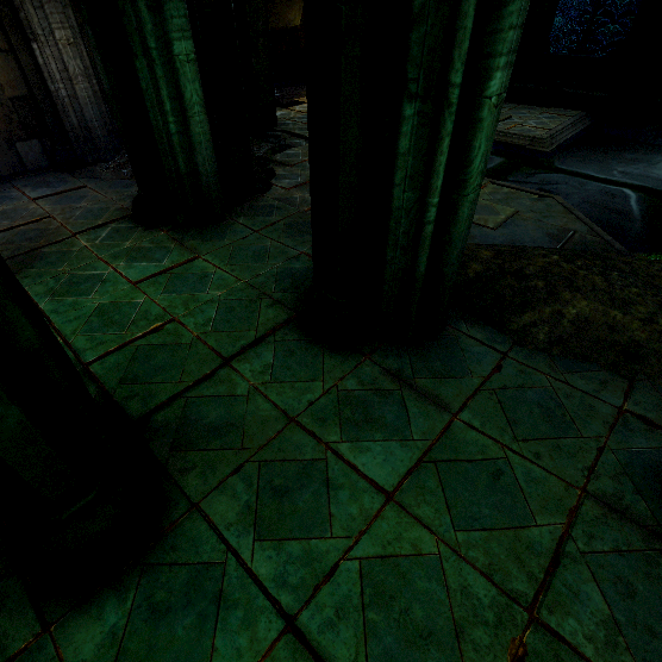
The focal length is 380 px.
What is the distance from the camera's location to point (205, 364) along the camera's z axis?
304 centimetres

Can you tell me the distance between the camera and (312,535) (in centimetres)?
211

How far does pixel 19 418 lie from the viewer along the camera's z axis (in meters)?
1.47

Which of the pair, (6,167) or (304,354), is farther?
(6,167)

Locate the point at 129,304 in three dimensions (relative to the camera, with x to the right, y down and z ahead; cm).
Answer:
(-193, -26, 358)

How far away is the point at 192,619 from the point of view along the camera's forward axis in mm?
1838

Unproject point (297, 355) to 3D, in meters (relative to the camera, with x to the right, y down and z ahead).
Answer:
(-0.28, 0.20, 3.12)

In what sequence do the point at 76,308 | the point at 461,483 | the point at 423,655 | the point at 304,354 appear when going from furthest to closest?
1. the point at 76,308
2. the point at 304,354
3. the point at 461,483
4. the point at 423,655

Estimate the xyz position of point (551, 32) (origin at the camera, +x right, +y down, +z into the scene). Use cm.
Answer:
(1201, -1628, 2063)

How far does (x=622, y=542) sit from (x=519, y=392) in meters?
1.03

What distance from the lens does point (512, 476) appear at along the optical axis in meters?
2.38

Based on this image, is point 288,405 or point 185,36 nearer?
point 288,405

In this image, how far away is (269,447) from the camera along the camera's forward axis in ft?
8.21

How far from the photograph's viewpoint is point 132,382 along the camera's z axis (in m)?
2.90

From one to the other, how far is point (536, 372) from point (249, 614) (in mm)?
2519

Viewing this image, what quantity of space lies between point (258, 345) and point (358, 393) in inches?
37.8

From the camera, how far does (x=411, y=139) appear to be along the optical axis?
7.33 feet

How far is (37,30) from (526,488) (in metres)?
7.87

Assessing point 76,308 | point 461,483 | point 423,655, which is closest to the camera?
point 423,655

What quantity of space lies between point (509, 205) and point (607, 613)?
203 inches

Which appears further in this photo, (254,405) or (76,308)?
(76,308)

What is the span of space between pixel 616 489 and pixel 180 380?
116 inches

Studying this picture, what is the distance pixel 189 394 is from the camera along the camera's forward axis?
283cm
